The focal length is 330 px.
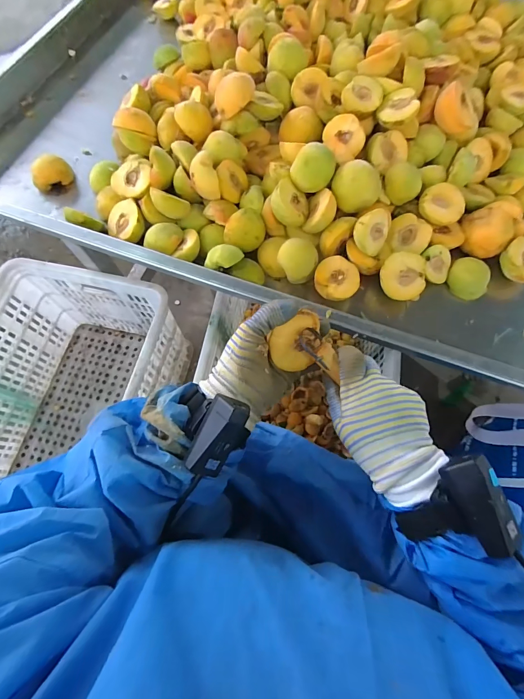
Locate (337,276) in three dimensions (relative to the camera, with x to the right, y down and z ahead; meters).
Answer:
(0.107, -0.103, 0.465)

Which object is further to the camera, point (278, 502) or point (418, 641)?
point (278, 502)

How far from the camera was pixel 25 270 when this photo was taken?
0.671 m

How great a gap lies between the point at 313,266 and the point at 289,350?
175mm

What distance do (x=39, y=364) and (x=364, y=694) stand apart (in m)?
0.854

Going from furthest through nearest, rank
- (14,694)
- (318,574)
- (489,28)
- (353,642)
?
(489,28), (318,574), (353,642), (14,694)

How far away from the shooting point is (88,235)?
483mm

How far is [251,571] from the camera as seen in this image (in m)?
0.260

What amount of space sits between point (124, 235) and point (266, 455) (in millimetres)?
383

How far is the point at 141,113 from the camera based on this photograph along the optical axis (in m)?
0.515

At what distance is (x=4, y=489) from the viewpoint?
10.91 inches

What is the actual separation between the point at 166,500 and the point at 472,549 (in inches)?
10.21

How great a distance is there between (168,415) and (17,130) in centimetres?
69.6

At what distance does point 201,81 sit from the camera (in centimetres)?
58.7

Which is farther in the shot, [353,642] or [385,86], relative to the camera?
[385,86]

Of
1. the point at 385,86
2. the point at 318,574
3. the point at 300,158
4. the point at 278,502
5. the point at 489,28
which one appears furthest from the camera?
the point at 489,28

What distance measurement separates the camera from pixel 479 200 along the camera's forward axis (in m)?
0.512

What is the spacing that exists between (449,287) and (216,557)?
0.468 meters

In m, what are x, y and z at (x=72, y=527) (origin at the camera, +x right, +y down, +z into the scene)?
(-0.145, 0.136, 0.251)

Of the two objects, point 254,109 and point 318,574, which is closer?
point 318,574

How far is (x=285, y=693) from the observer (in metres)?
0.178

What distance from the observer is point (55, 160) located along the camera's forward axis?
55.2cm

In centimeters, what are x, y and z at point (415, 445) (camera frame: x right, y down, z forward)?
(14.5, 9.1, 30.9)
